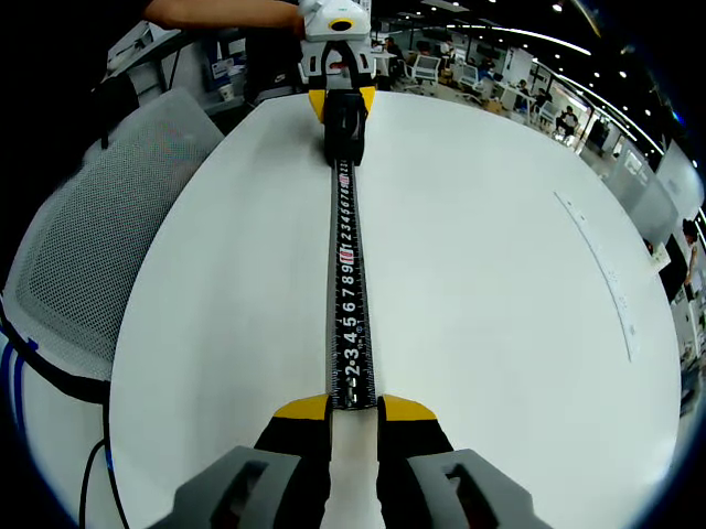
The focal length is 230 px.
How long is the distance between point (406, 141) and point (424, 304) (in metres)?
0.260

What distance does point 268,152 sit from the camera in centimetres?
27.3

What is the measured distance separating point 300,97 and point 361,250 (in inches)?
21.52

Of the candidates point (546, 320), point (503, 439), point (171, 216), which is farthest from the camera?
point (171, 216)

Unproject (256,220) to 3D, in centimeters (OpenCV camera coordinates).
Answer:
(-9.3, -5.7, 19.9)

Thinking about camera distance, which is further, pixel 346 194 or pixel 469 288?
pixel 346 194

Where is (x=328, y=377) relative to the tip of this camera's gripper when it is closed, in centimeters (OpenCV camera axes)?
(-2.1, -0.3, 0.8)

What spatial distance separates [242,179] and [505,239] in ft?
0.997

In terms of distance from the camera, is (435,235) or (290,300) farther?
(435,235)

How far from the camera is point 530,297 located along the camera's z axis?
16.7cm

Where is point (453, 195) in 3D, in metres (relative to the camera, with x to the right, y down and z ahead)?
(0.107, -0.095, 0.229)

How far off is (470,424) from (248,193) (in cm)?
28.9

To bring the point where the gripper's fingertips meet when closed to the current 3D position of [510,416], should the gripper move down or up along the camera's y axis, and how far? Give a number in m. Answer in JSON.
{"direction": "down", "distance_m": 0.034}

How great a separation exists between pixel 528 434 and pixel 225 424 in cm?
21.3

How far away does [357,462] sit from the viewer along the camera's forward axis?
0.107m

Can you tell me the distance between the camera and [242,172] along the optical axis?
247mm

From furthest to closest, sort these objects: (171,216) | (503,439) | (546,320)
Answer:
(171,216) → (546,320) → (503,439)

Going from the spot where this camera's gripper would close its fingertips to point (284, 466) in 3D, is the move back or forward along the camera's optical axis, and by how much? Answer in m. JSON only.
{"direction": "back", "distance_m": 0.077}

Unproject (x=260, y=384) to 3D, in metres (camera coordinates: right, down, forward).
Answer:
(-0.060, 0.065, 0.129)

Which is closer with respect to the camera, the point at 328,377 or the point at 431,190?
the point at 328,377

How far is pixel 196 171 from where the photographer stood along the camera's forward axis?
260 mm

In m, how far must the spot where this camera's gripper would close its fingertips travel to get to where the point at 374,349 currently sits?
0.027

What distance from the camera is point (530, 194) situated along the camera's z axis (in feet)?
0.829

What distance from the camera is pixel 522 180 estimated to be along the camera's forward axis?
27.2 centimetres

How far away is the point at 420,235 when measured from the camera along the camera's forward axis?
7.67 inches

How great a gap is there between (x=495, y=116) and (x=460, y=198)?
601mm

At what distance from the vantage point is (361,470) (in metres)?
0.104
